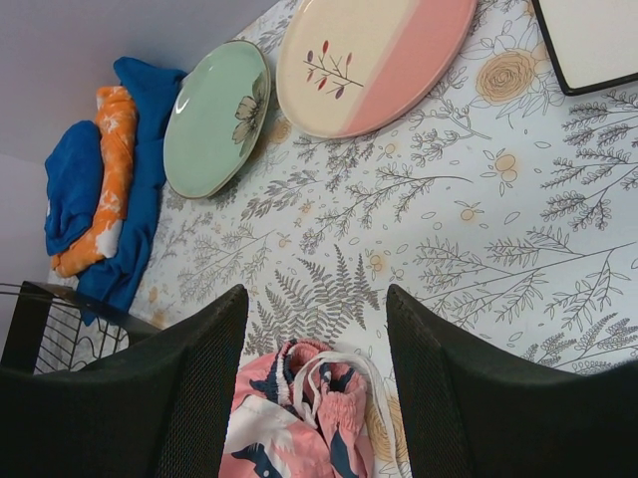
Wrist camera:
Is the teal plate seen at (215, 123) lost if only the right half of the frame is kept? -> yes
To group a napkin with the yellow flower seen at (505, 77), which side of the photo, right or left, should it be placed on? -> right
